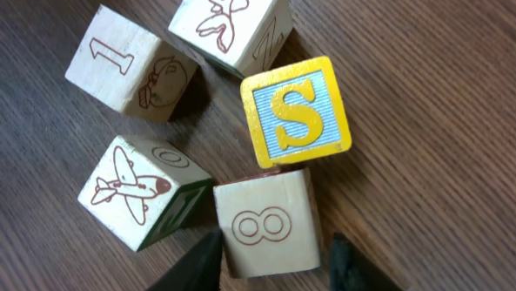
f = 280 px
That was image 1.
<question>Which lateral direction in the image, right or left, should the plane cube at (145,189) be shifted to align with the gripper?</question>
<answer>Right</answer>
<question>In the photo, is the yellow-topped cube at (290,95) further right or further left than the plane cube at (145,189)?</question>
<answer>Right</answer>
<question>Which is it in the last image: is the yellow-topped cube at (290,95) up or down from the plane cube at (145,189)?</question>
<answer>Up</answer>
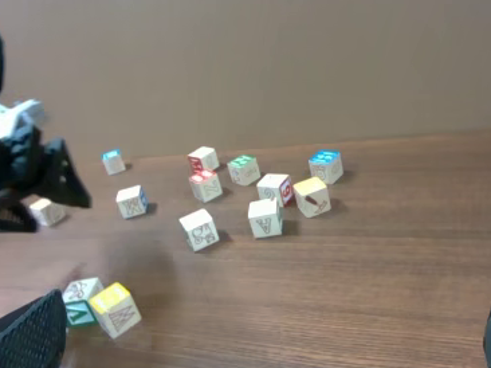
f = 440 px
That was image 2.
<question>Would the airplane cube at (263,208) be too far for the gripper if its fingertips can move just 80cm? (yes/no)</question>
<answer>No</answer>
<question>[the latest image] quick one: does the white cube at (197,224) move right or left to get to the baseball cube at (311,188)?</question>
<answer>Right</answer>
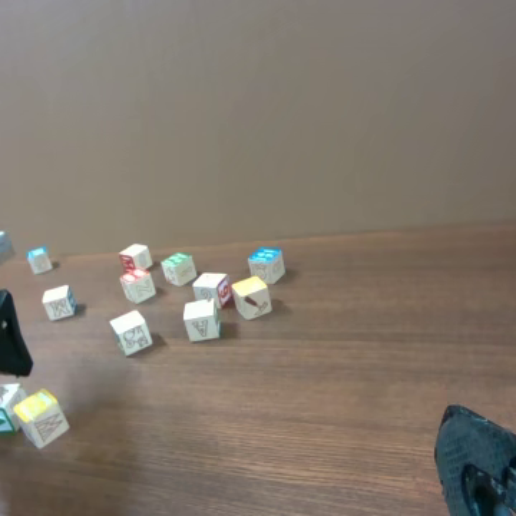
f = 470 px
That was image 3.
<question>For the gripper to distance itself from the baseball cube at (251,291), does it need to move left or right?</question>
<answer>Left</answer>
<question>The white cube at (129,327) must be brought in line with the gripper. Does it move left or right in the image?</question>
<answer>Right</answer>
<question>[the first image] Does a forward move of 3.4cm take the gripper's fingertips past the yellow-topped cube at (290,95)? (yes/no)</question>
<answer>Yes</answer>
